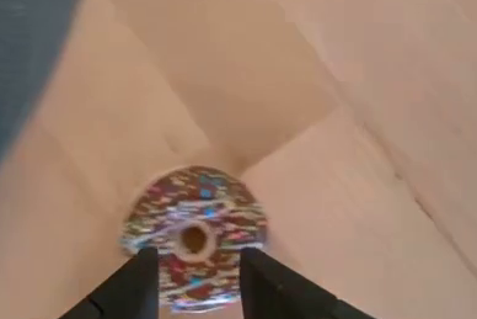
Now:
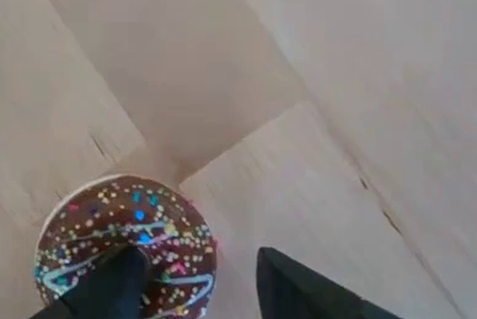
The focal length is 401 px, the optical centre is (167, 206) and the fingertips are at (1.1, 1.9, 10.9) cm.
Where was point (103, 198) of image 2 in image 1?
[176, 181]
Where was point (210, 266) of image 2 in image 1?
[264, 236]
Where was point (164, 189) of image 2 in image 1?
[224, 174]
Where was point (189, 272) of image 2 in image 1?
[246, 239]
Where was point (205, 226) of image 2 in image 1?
[258, 204]
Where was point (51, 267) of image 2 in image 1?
[134, 235]
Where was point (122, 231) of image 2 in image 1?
[191, 206]
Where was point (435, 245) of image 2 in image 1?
[463, 228]
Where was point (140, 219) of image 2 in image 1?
[206, 197]
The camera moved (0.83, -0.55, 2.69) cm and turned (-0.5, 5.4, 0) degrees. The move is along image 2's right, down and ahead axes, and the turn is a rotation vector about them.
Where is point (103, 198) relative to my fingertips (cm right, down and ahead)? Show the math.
Same point in image 1: (176, 181)
Lens distortion: small
Without the rotation = (176, 181) rotated by (0.5, -5.4, 0) degrees = (138, 177)
Shift in x = 138 - 103 = 35 px
Pixels from centre = 138 - 167 = -29 px
Depth = (focal length · move right - pixels from centre · move ahead) / shift = (401 · 0.83 - (-29) · 2.69) / 35 = (332.83 - (-78.01)) / 35 = 410.84 / 35 = 11.7 cm
Right of the camera = (x - centre x) · depth / focal length = (103 - 167) · 11.7 / 401 = -1.9 cm
Down from the camera = (y - centre y) · depth / focal length = (198 - 206) · 11.7 / 401 = -0.2 cm
From the fingertips = (right, down, depth) - fingertips = (-1.9, -0.2, 11.7) - (1.1, 1.9, 10.9) = (-3.0, -2.1, 0.8) cm
Would the fingertips close on that exact spot? maybe
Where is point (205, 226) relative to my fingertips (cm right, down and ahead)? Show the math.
Same point in image 1: (258, 204)
Lens distortion: small, but the parallax is too slight for a reliable depth
Depth by eye ≈ 11.3 cm
Right of the camera = (x - centre x) · depth / focal length = (205 - 167) · 11.3 / 401 = 1.1 cm
Down from the camera = (y - centre y) · depth / focal length = (226 - 206) · 11.3 / 401 = 0.6 cm
From the fingertips = (right, down, depth) - fingertips = (1.1, 0.6, 11.3) - (1.1, 1.9, 10.9) = (0.0, -1.3, 0.4) cm
Would the fingertips close on that exact spot? maybe
